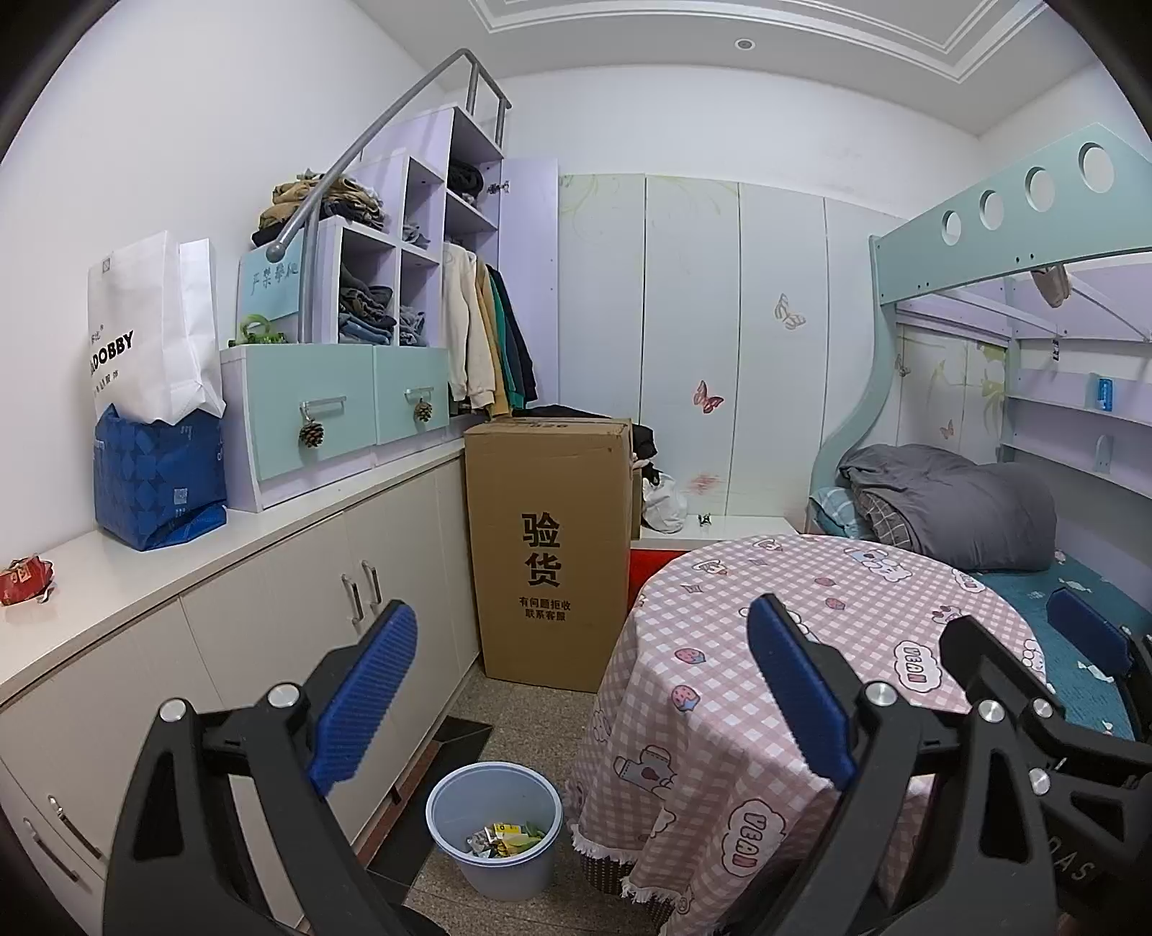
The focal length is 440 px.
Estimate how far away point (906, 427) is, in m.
1.58
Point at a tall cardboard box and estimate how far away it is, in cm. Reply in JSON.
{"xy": [549, 489], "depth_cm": 117.2}
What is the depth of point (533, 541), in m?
1.22
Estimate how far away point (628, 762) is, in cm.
40.4
